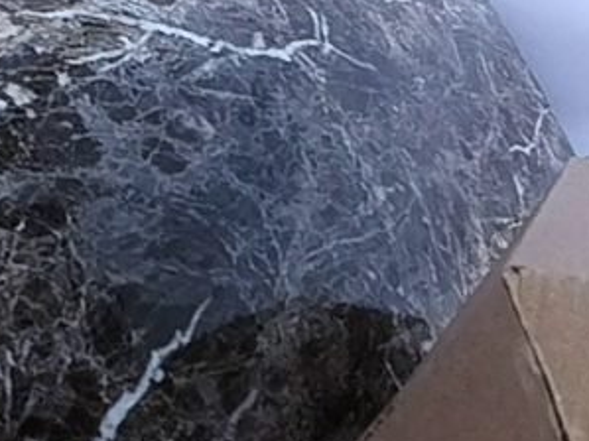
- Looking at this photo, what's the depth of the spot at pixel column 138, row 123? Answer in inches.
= 9.4
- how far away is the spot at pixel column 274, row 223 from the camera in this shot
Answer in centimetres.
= 27.2
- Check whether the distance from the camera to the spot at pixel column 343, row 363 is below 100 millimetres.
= Nope.
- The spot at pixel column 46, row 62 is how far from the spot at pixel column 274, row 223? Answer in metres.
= 0.110
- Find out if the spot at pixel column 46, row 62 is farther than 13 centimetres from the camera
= Yep.
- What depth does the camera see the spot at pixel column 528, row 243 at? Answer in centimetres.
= 12.5
